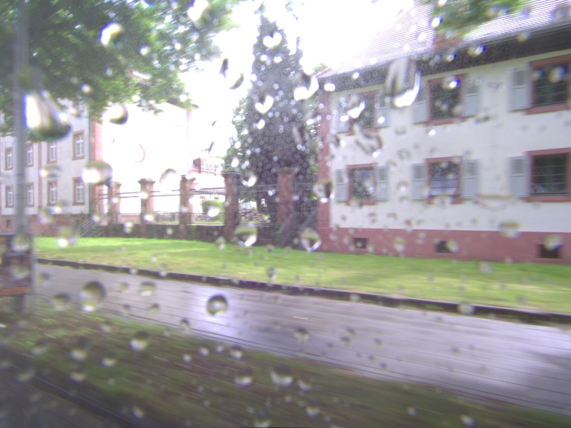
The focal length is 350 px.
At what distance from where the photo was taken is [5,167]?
105ft

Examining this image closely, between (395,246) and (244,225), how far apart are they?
7.65 meters

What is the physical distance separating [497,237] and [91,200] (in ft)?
81.5

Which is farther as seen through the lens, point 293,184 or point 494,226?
point 293,184

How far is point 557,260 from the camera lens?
1176cm

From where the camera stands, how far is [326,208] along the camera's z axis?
52.2 ft

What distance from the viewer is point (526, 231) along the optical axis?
40.3ft

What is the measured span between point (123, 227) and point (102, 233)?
187 centimetres

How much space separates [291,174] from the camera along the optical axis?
1686 cm

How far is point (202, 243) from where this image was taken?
17534mm

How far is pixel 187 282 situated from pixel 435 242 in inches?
391

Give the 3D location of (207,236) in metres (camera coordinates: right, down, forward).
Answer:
(-4.36, 1.20, 19.36)

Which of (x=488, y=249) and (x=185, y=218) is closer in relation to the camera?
(x=488, y=249)

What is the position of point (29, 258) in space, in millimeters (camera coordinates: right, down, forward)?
(-3839, 632, 5090)

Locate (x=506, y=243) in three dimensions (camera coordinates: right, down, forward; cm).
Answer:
(769, 98, 1249)

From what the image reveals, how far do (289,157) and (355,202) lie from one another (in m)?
4.22

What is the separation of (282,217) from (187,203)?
6493 millimetres

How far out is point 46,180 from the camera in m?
28.2

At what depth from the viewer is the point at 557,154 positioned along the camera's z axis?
39.1 ft

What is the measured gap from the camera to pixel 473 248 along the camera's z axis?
42.5 feet

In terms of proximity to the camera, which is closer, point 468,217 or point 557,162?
point 468,217

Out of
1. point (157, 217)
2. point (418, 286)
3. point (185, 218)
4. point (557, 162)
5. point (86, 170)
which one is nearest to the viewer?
point (418, 286)

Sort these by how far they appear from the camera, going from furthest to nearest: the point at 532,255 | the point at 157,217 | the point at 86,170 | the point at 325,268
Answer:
the point at 86,170
the point at 157,217
the point at 532,255
the point at 325,268
